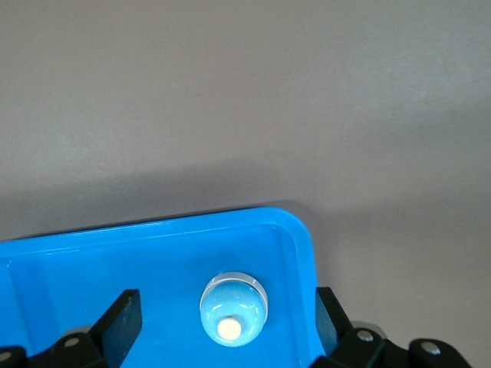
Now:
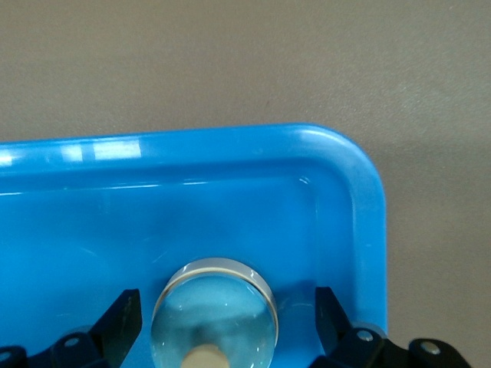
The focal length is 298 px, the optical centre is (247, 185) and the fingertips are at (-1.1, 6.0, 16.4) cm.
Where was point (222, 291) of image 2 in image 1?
[235, 290]
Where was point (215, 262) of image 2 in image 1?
[230, 274]
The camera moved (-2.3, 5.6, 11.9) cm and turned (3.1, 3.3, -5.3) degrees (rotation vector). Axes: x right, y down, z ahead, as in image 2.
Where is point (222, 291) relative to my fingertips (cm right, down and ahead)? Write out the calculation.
Match in image 1: (235, 290)
Lens distortion: small
Without the rotation = (235, 290) rotated by (-3.1, -3.3, 5.3) degrees = (207, 307)
Shift in y = 307 - 291 = 16 px
Pixels from centre = 307 - 185 = 122 px
Depth = (focal length * move down - pixels from centre * move ahead) / shift = (298 * 5.6 - 122 * 11.9) / 16 = (1668.8 - 1451.8) / 16 = 217 / 16 = 13.6 cm
Right of the camera = (x - centre x) * depth / focal length = (222 - 247) * 13.6 / 298 = -1.1 cm
Down from the camera = (y - centre y) * depth / focal length = (291 - 185) * 13.6 / 298 = 4.8 cm
Offset = (right, down, depth) - fingertips = (-1.1, 4.8, 13.6) - (-1.1, 6.0, 16.4) = (0.0, -1.2, -2.8) cm
Between the fingers? maybe
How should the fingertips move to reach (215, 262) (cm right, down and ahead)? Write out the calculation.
Match in image 1: (230, 274)
Lens distortion: small
Without the rotation = (230, 274) rotated by (-3.1, -3.3, 5.3) degrees = (203, 290)
Shift in y = 290 - 262 = 28 px
Pixels from centre = 290 - 185 = 105 px
Depth = (focal length * move down - pixels from centre * move ahead) / shift = (298 * 5.6 - 105 * 11.9) / 28 = (1668.8 - 1249.5) / 28 = 419.3 / 28 = 15.0 cm
Right of the camera = (x - centre x) * depth / focal length = (215 - 247) * 15.0 / 298 = -1.6 cm
Down from the camera = (y - centre y) * depth / focal length = (262 - 185) * 15.0 / 298 = 3.9 cm
Offset = (right, down, depth) - fingertips = (-1.6, 3.9, 15.0) - (-1.1, 6.0, 16.4) = (-0.5, -2.1, -1.4) cm
Between the fingers? no
